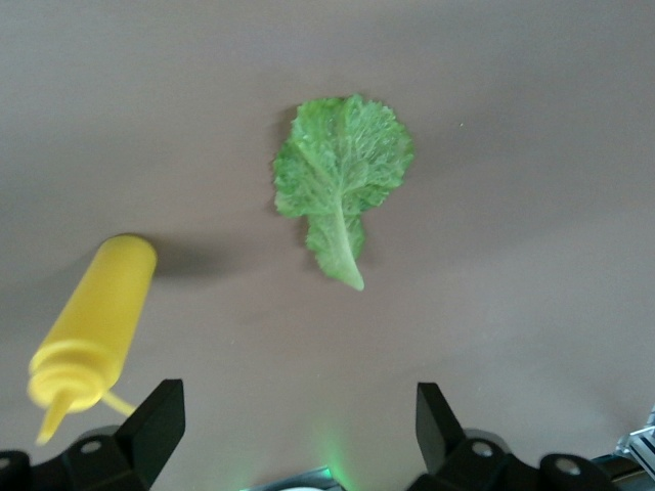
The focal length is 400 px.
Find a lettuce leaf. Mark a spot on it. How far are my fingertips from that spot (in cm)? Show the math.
Where the fingertips would meet: at (303, 391), depth ≈ 16.4 cm
Lettuce leaf: at (343, 174), depth ≈ 32.6 cm
Ahead = object depth - fingertip depth = 32.6 - 16.4 = 16.2 cm
Right of the fingertips ≈ 2.2 cm
Down from the fingertips ≈ -12.0 cm
Total distance = sqrt(ahead^2 + right^2 + down^2) = sqrt(16.2^2 + 2.2^2 + (-12.0)^2) = 20.3 cm
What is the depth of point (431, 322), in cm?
47.1
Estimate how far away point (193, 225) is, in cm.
34.9
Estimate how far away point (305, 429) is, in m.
0.533
